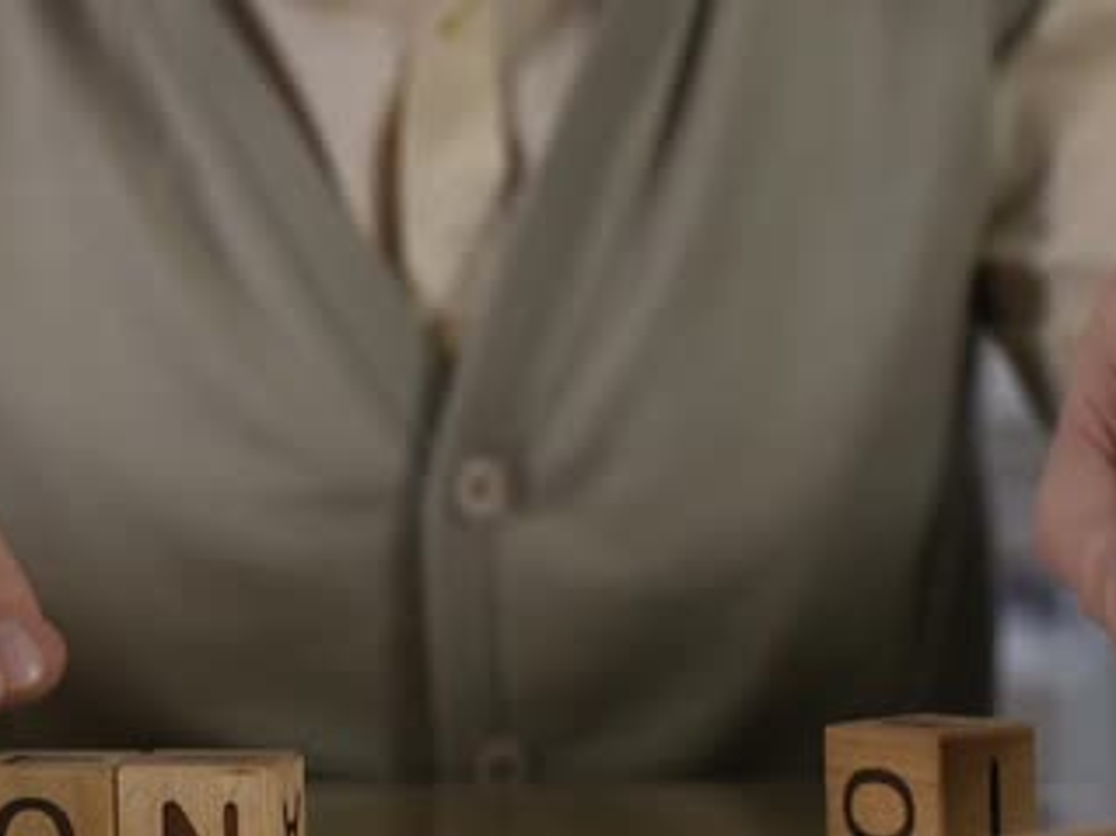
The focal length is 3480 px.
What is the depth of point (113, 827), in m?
0.649
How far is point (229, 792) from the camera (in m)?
0.646
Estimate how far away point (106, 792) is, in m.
0.648
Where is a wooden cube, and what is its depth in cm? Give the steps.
Location: (925, 795)
Endpoints: (827, 816), (1037, 774)
Apparent span = √((1037 − 827)² + (816 − 774)²) = 214 px
True span ≈ 4.2 cm
Distance = focal length × true span ÷ apparent span = 3480 × 4.2 ÷ 214 = 68.3 cm
